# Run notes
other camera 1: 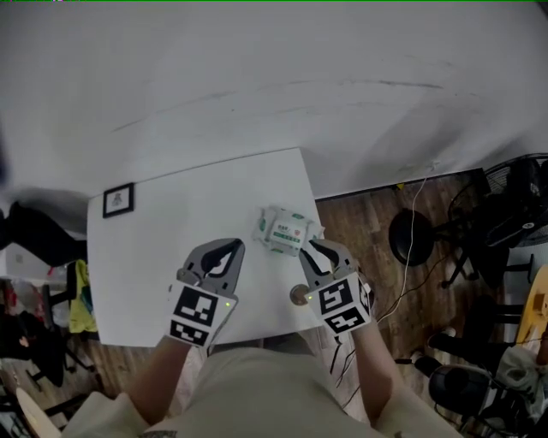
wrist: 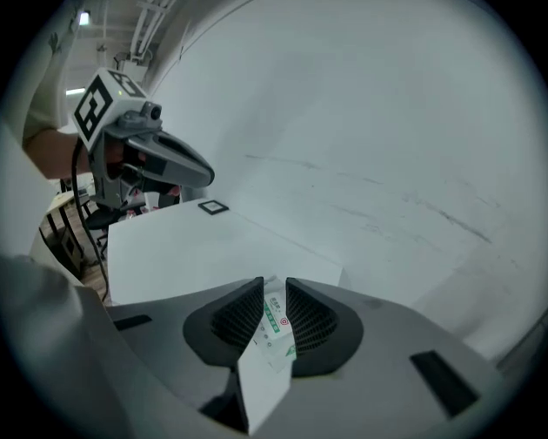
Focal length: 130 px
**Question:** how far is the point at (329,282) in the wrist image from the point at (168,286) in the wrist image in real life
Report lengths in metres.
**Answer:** 0.495 meters.

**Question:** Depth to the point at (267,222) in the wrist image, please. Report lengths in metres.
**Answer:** 0.604 meters.

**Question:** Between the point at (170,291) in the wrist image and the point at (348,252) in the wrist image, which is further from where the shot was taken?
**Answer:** The point at (348,252) in the wrist image.

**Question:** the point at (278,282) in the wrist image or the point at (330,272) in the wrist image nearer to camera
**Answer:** The point at (278,282) in the wrist image.

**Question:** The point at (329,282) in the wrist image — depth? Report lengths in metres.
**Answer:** 0.388 meters.

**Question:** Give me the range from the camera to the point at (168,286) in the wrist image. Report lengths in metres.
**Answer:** 0.303 meters.

